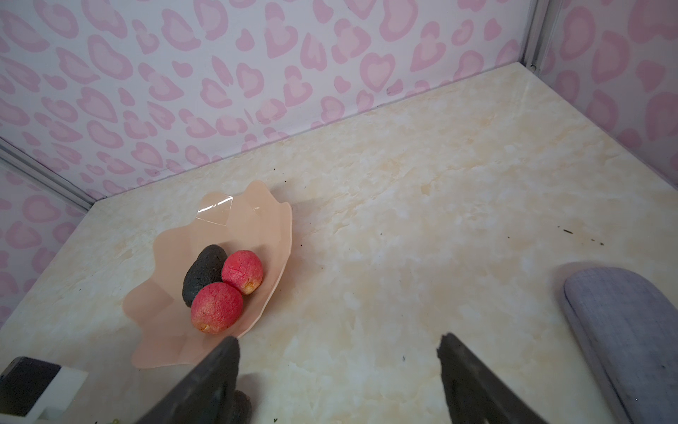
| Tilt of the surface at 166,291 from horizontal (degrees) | 48 |
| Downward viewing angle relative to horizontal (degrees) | 48 |
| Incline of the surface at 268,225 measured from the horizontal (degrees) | 37 |
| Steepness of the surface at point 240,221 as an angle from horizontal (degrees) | 37 |
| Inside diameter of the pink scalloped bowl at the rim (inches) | 9.1 |
